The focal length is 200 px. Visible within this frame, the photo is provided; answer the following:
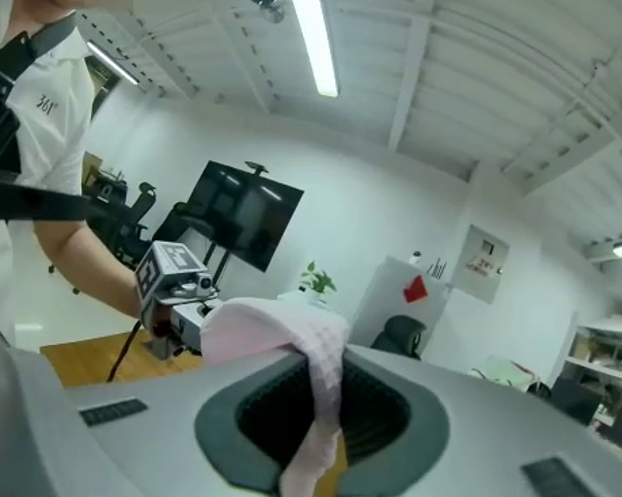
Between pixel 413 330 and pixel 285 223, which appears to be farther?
pixel 285 223

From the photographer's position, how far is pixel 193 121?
2782mm

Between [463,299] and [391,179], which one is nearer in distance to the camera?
[463,299]

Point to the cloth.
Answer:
[314, 372]

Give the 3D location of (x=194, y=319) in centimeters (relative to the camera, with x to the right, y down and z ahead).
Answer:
(-13.4, 8.2, 21.4)

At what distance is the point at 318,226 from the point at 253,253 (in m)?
0.779

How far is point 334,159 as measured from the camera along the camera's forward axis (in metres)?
2.154

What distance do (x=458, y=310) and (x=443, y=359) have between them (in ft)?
1.551

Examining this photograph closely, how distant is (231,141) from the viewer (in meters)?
2.527

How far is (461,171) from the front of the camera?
178.8 centimetres

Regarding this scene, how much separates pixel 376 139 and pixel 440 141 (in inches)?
27.89

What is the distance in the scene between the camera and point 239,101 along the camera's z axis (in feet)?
8.311

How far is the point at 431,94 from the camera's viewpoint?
1.326 metres

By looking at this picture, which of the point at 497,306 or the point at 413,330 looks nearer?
the point at 413,330

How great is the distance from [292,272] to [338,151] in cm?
143.8

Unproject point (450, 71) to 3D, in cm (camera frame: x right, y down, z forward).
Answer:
(102.4, -132.1, 102.6)

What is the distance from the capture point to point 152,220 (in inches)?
103.12

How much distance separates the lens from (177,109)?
296.3 centimetres
